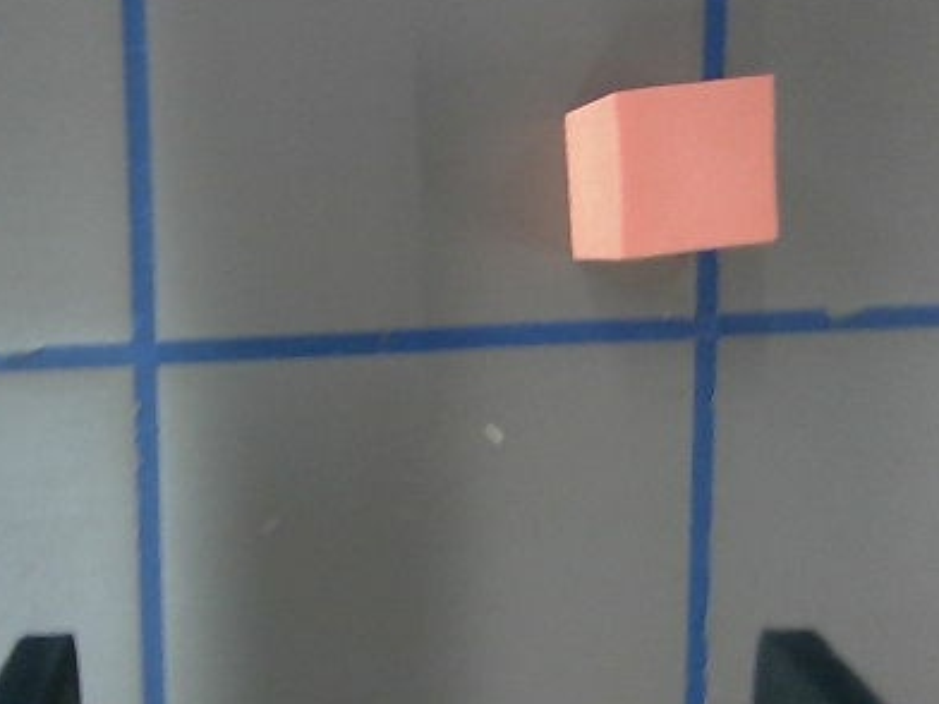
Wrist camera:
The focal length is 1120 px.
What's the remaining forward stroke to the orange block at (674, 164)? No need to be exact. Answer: Approximately 28 centimetres.
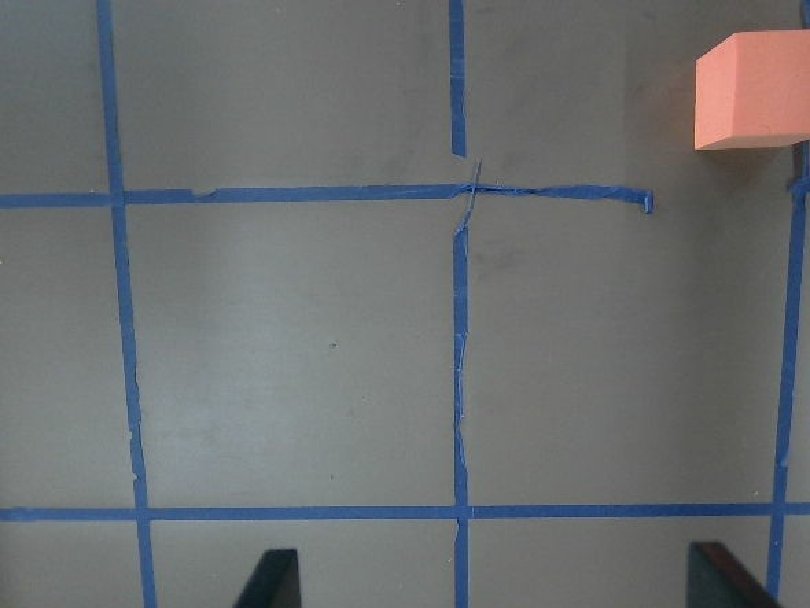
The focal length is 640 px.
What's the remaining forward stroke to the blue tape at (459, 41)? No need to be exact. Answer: Approximately 30 centimetres.
